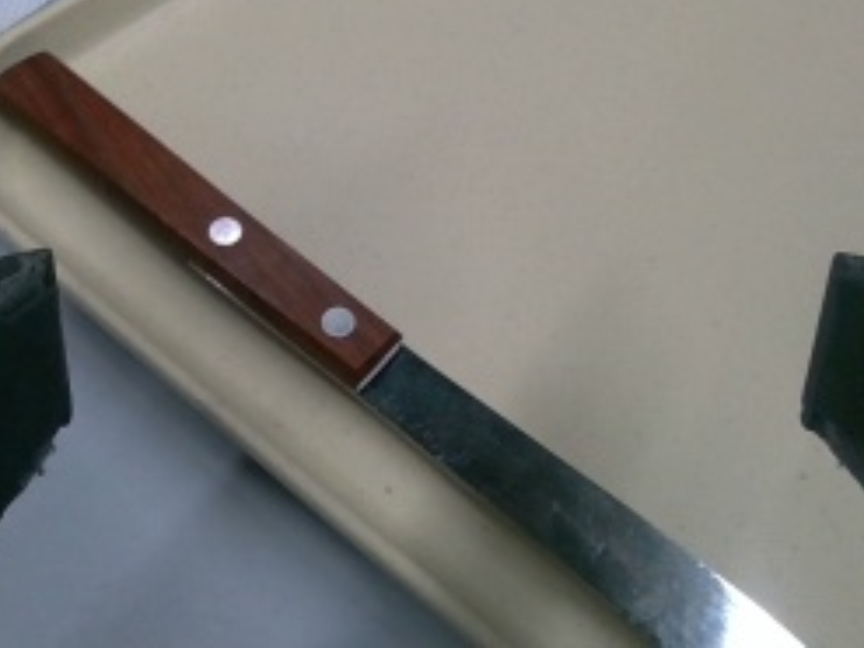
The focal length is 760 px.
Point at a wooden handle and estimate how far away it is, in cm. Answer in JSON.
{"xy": [43, 96], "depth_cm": 15.4}
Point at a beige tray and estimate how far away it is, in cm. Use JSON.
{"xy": [620, 57], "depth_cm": 19.7}
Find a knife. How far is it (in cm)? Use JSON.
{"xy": [669, 593], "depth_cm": 11.8}
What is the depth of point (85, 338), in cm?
14.0
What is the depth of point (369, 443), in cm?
13.2
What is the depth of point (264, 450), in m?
0.118
